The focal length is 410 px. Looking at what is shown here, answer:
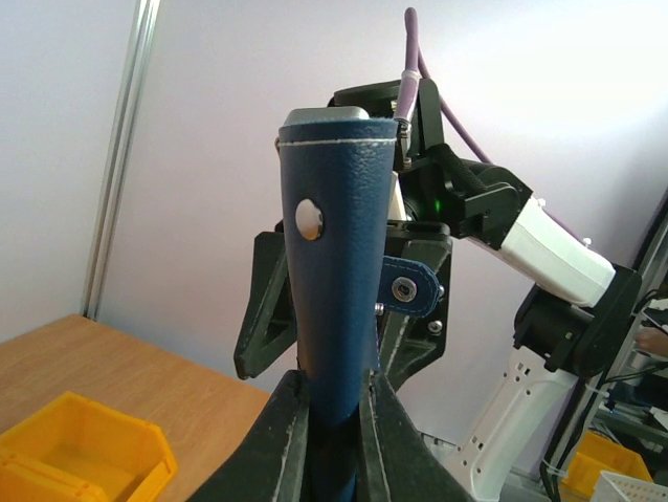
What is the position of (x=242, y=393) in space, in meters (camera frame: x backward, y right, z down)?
(-0.793, -0.177, 0.276)

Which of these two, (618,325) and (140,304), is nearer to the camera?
(618,325)

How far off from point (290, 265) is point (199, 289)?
0.84m

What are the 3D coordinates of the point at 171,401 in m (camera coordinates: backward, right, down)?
(-0.709, -0.283, 0.263)

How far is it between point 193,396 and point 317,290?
2.511 ft

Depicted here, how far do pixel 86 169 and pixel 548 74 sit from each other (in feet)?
2.79

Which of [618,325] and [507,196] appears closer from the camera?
[507,196]

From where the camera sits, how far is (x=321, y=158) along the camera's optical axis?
0.198 feet

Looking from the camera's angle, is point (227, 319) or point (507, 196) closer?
point (507, 196)

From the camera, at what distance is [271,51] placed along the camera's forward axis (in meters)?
0.76

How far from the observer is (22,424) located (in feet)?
1.58

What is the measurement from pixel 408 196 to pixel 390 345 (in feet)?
0.51

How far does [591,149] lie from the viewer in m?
0.69

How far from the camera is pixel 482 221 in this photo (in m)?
0.31

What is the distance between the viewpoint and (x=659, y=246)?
681mm

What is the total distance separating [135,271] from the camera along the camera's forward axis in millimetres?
880

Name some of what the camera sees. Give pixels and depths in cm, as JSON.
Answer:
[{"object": "light card holder", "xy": [332, 262], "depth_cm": 6.5}]

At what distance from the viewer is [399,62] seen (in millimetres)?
721
